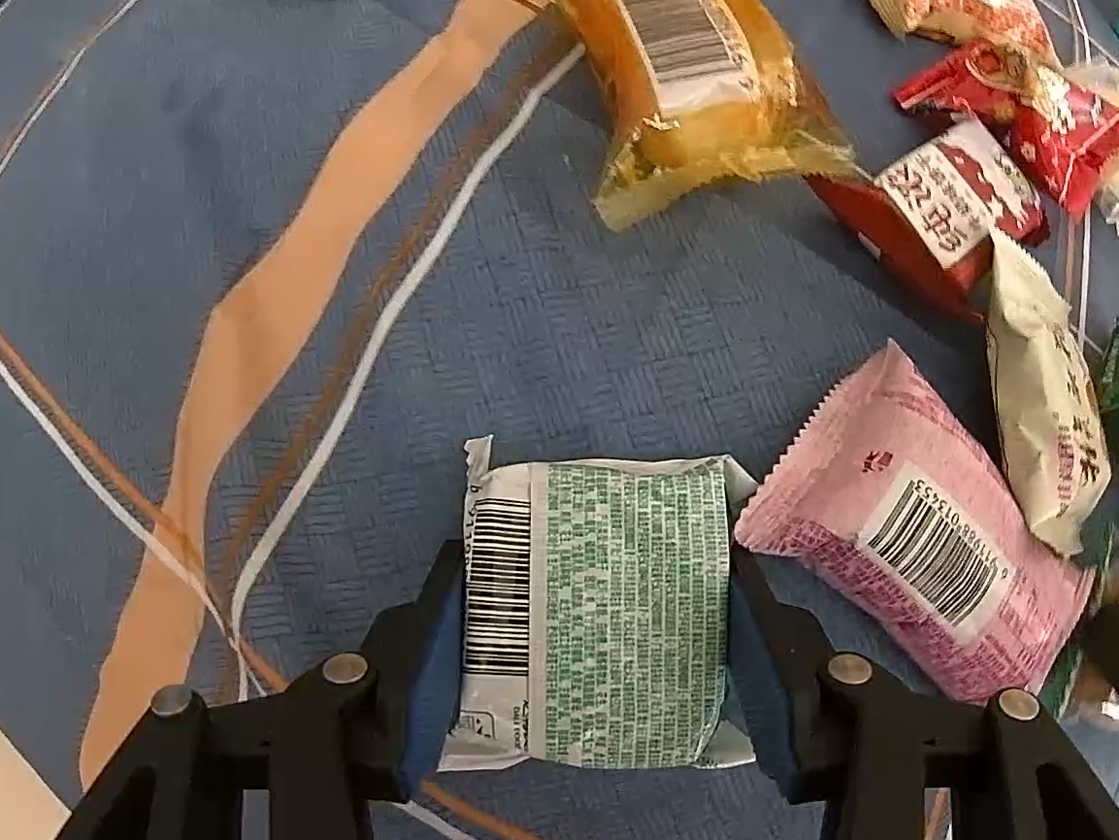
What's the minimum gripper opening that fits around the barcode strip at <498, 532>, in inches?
0.4 in.
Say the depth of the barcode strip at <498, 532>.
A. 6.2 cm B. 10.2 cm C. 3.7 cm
B
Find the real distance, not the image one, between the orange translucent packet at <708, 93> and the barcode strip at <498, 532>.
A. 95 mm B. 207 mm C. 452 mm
A
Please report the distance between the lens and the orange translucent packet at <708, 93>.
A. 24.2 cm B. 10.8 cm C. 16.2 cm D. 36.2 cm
B
